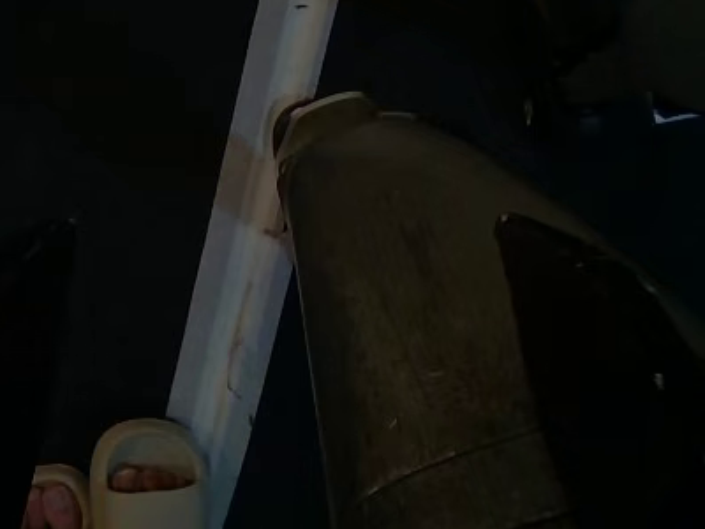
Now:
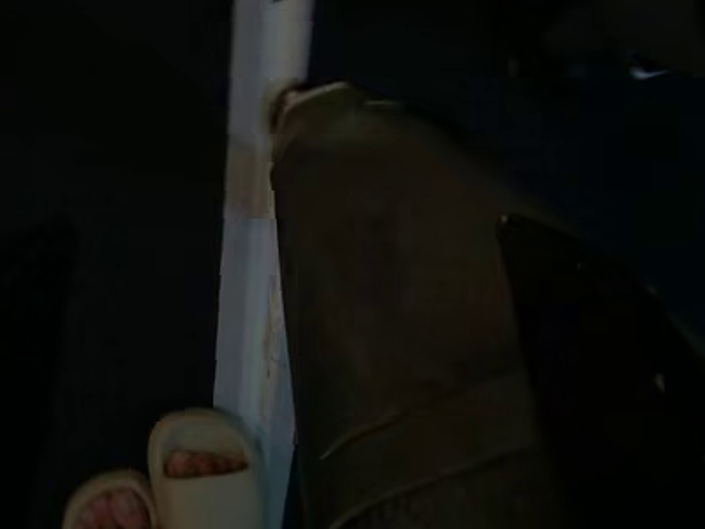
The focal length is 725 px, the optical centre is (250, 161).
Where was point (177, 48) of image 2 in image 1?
[192, 38]
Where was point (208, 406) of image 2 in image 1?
[162, 416]
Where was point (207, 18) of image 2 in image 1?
[227, 13]
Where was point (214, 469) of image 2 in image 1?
[159, 485]
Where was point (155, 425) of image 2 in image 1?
[105, 433]
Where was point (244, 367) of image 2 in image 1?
[206, 378]
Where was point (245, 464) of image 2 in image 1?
[192, 480]
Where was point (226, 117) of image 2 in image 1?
[231, 115]
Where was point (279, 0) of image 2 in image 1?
[303, 7]
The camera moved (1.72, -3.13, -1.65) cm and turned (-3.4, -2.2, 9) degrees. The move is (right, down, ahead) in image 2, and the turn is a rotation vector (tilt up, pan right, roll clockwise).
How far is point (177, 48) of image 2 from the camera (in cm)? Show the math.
Match in image 1: (192, 38)
Lens distortion: small
With the camera's turn undone = (192, 38) rotated by (3.4, 2.2, -9) degrees = (197, 2)
Parallax in y = 2 - 48 = -46 px
Pixels from centre = 2 - 161 = -159 px
Depth = (focal length * move down - pixels from centre * move ahead) / parallax = (725 * (-3.13) - (-159) * (-1.65)) / (-46) = (-2269.25 - 262.35) / (-46) = -2531.6 / (-46) = 55.0 cm
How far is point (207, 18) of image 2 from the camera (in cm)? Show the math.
Match in image 1: (227, 13)
Lens distortion: small
With the camera's turn undone = (227, 13) rotated by (3.4, 2.2, -9) degrees = (228, -29)
Parallax in y = -29 - 18 = -47 px
Pixels from centre = -29 - 161 = -190 px
Depth = (focal length * move down - pixels from centre * move ahead) / parallax = (725 * (-3.13) - (-190) * (-1.65)) / (-47) = (-2269.25 - 313.5) / (-47) = -2582.75 / (-47) = 55.0 cm
